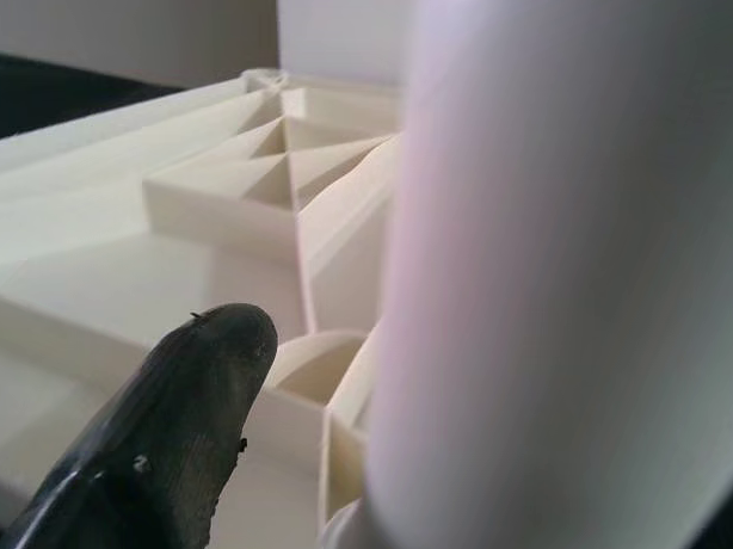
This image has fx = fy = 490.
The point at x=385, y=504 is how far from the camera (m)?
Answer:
roughly 0.065 m
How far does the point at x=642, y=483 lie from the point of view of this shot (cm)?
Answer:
roughly 4.8 cm
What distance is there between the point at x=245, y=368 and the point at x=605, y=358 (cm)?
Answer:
roughly 5.7 cm
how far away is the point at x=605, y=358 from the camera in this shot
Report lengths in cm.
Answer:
roughly 4.8 cm
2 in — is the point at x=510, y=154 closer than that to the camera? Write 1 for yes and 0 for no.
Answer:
0
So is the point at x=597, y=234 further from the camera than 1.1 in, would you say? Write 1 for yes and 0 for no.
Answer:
1
